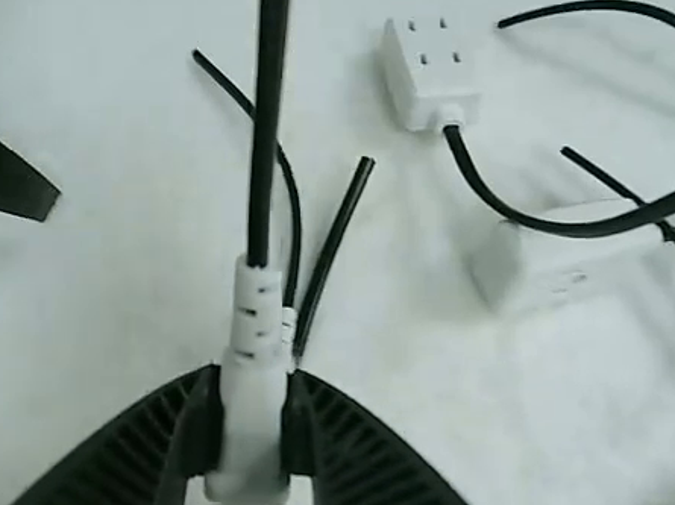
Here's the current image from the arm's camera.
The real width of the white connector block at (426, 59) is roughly 0.033 metres.
